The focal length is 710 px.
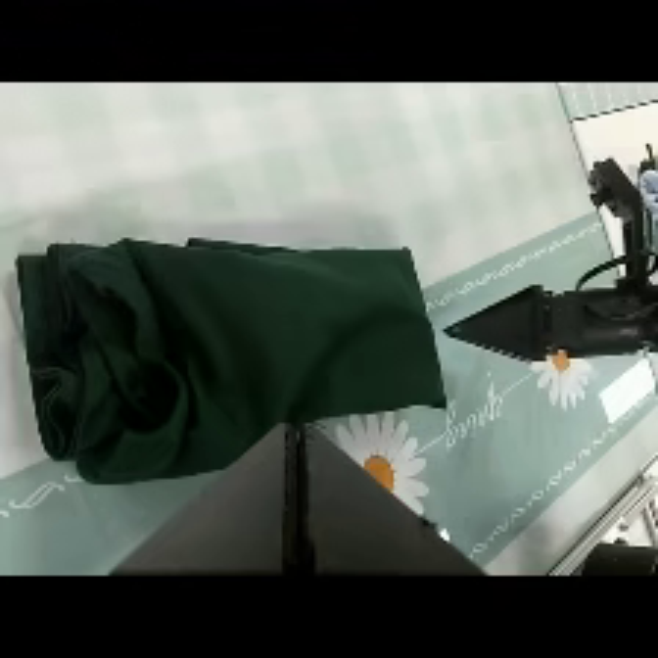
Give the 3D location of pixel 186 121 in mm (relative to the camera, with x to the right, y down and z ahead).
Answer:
(-90, -164, 530)

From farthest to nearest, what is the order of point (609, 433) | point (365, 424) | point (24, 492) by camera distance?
point (609, 433), point (365, 424), point (24, 492)

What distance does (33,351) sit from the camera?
1.410 feet

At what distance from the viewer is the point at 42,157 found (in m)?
0.457

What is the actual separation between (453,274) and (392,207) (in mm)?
95

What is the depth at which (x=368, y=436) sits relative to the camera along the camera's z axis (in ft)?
1.932

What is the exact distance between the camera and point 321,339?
0.504m

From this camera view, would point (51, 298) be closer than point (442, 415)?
Yes

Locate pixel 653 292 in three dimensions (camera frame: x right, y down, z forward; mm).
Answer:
(258, -36, 524)

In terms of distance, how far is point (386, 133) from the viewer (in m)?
0.662

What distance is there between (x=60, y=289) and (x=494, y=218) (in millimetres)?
478

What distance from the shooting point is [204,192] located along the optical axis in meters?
0.528

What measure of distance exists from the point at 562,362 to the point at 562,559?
8.19 inches

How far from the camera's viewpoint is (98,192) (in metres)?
0.477

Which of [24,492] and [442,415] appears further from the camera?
[442,415]

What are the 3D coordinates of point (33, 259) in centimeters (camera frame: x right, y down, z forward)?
(-16.9, -5.0, 43.8)

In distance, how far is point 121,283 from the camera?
0.435 meters

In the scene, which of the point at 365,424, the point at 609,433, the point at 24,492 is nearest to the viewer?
the point at 24,492

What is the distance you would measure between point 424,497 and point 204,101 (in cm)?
37.7

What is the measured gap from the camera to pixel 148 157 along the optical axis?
0.506 m

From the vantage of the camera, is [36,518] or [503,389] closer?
[36,518]

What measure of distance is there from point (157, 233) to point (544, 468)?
0.466m

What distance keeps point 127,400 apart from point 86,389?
25 millimetres
